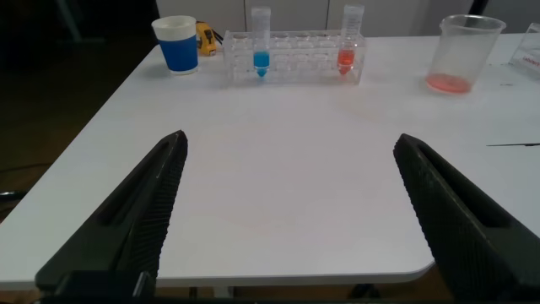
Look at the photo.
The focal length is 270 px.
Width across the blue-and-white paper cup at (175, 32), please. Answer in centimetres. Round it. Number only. 6
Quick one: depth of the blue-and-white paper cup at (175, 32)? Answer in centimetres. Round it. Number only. 47
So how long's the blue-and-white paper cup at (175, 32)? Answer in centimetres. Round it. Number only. 11
